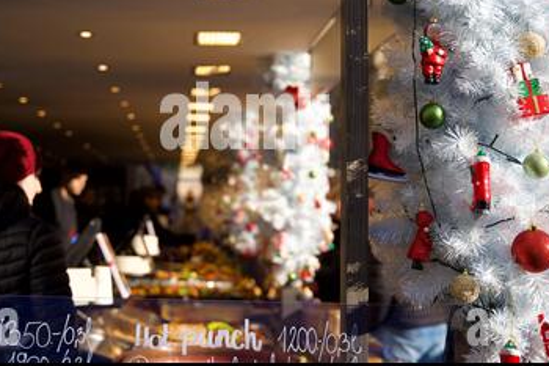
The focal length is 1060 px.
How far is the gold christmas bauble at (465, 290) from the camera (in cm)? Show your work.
Endpoints: (449, 288), (480, 288)
Actual size ≈ 8.7 cm
Size in pixels = 480 - 449 = 31 px
Distance = focal length × actual size / size in pixels = 1060 × 8.7 / 31 = 297.5 cm
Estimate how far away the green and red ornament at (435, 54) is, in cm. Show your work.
Endpoints: (431, 23), (435, 84)
Actual size ≈ 17.4 cm
Size in pixels = √((435 - 431)² + (84 - 23)²) = 61 px
Distance = focal length × actual size / size in pixels = 1060 × 17.4 / 61 = 302.4 cm
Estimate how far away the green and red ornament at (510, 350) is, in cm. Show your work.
Endpoints: (510, 340), (510, 363)
Actual size ≈ 6.5 cm
Size in pixels = 363 - 340 = 23 px
Distance = focal length × actual size / size in pixels = 1060 × 6.5 / 23 = 299.6 cm
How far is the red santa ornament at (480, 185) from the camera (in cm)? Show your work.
Endpoints: (480, 150), (482, 212)
Actual size ≈ 17.6 cm
Size in pixels = √((482 - 480)² + (212 - 150)²) = 62 px
Distance = focal length × actual size / size in pixels = 1060 × 17.6 / 62 = 300.9 cm
